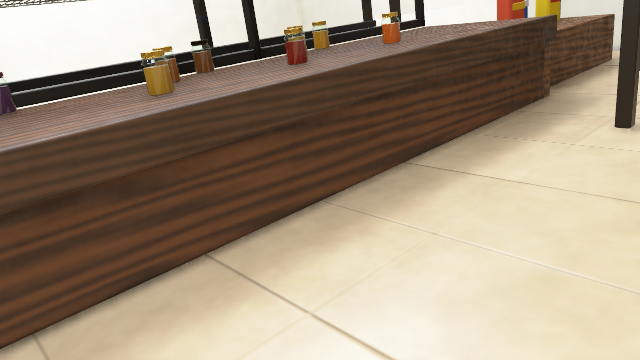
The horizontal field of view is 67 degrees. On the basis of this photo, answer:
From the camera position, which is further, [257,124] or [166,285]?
[257,124]

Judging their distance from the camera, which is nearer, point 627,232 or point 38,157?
point 38,157

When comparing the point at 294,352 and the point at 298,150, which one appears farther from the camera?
the point at 298,150

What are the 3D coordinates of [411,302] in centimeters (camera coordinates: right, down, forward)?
(19.5, 26.1, 102.3)

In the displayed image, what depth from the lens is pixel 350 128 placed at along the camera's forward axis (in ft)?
5.450

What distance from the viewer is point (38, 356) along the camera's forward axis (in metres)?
1.018

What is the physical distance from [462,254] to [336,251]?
323 millimetres

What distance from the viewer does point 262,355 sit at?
0.925 meters

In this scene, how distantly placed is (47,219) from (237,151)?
1.666 ft

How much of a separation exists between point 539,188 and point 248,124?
36.04 inches

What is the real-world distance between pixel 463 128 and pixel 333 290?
1.289 meters

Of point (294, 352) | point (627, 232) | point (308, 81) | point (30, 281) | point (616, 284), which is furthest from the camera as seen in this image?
point (308, 81)

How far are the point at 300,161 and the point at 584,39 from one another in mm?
2501

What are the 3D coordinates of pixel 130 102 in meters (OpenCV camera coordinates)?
(-0.553, -0.226, 1.400)

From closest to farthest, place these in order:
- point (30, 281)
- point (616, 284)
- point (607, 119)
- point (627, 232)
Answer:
point (616, 284) → point (30, 281) → point (627, 232) → point (607, 119)

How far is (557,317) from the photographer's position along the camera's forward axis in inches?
36.06

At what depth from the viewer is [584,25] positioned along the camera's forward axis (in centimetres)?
305.5

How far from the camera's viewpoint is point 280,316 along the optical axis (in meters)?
1.038

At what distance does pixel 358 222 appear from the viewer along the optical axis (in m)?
1.436

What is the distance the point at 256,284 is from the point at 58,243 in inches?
18.19

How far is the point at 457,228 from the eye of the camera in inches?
51.78

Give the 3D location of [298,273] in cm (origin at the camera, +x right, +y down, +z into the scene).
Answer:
(-5.4, 23.4, 120.0)

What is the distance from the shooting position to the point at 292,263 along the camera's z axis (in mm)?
1252
